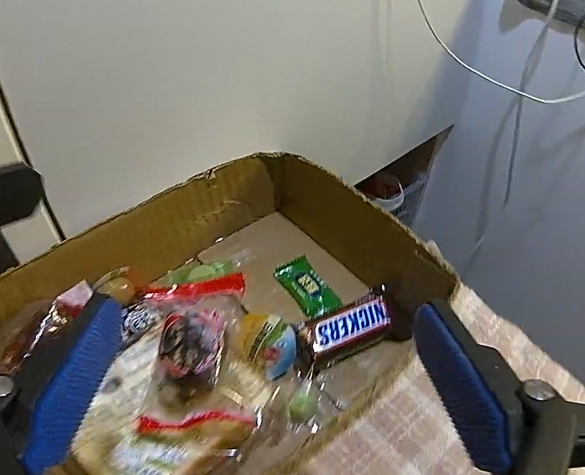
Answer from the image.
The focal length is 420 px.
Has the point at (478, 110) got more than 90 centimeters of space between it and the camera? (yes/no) no
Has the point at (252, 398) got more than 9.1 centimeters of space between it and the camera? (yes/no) yes
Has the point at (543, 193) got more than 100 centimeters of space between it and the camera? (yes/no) no
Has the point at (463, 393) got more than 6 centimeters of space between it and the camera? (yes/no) yes
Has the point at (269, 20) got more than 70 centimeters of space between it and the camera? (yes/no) no
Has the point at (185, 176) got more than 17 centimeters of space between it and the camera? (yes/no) yes
